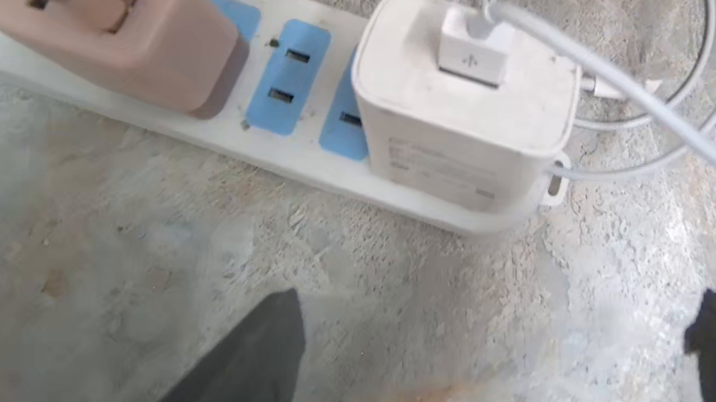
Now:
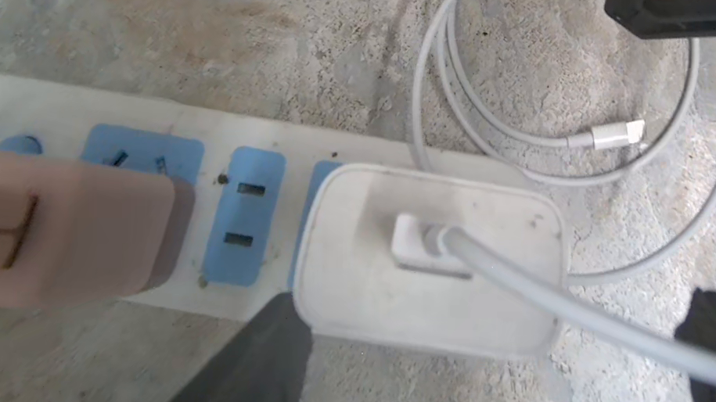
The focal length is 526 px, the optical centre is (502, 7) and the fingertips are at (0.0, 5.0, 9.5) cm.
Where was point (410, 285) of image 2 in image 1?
[447, 85]
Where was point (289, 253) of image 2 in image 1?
[326, 109]
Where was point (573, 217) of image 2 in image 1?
[582, 138]
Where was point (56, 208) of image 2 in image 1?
out of view
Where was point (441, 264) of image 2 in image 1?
[474, 72]
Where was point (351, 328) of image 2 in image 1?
[395, 105]
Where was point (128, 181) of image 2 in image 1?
[209, 7]
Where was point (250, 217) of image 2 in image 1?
[294, 79]
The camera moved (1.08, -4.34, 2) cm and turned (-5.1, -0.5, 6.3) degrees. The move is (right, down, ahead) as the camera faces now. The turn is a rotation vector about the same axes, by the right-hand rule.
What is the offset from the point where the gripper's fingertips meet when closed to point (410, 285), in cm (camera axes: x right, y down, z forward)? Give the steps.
Match in image 1: (447, 85)
Lens distortion: small
Corrected for the turn = (447, 85) rotated by (5.1, 0.5, -6.3) degrees = (458, 43)
Disparity in y = 43 - 285 = -242 px
Pixels from centre = 43 - 7 = 36 px
Depth = (focal length * move down - pixels from centre * move ahead) / disparity = (526 * (-4.34) - 36 * 2) / (-242) = (-2282.84 - 72) / (-242) = -2354.84 / (-242) = 9.7 cm
Right of the camera ~ -1.7 cm
Down from the camera ~ 4.8 cm
Offset = (right, down, depth) - fingertips = (-1.7, 4.8, 9.7) - (0.0, 5.0, 9.5) = (-1.7, -0.2, 0.2) cm
Between the fingers? yes
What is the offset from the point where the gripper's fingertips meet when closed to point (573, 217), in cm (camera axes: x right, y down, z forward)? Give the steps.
Match in image 1: (582, 138)
Lens distortion: small
Corrected for the turn = (582, 138) rotated by (5.1, 0.5, -6.3) degrees = (596, 80)
Disparity in y = 80 - 217 = -137 px
Pixels from centre = 80 - 7 = 73 px
Depth = (focal length * move down - pixels from centre * move ahead) / disparity = (526 * (-4.34) - 73 * 2) / (-137) = (-2282.84 - 146) / (-137) = -2428.84 / (-137) = 17.7 cm
Right of the camera ~ 2.4 cm
Down from the camera ~ 6.6 cm
Offset = (right, down, depth) - fingertips = (2.4, 6.6, 17.7) - (0.0, 5.0, 9.5) = (2.4, 1.6, 8.2) cm
Between the fingers? no
